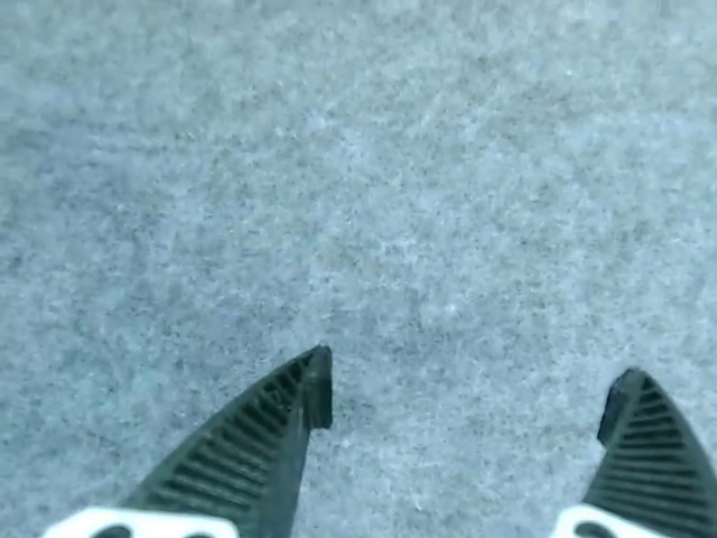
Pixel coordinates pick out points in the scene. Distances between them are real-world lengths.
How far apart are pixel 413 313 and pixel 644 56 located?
0.111m

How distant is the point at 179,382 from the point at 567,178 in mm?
134

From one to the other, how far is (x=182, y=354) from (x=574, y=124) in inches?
5.55

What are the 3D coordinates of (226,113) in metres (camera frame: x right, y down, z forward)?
(-0.047, -0.051, 0.165)

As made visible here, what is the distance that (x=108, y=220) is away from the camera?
16.1cm

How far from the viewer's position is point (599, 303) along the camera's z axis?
0.497ft

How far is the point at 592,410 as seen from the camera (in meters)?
0.148

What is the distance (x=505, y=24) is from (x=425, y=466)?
14.1 centimetres

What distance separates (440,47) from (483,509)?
14.3 centimetres

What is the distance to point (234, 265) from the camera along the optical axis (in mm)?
157

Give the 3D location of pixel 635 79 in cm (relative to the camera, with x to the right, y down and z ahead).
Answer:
(8.4, -6.1, 16.1)

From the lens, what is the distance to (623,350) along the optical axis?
0.150 meters

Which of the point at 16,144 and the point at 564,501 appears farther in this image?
the point at 16,144

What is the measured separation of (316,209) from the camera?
15.8 centimetres

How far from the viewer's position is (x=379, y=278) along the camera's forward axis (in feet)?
0.506

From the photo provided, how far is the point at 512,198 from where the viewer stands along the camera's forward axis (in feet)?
0.513

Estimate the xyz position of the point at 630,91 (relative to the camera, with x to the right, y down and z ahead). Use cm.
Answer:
(8.2, -5.6, 16.0)

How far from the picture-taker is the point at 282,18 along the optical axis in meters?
0.169

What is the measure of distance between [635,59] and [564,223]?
59 millimetres
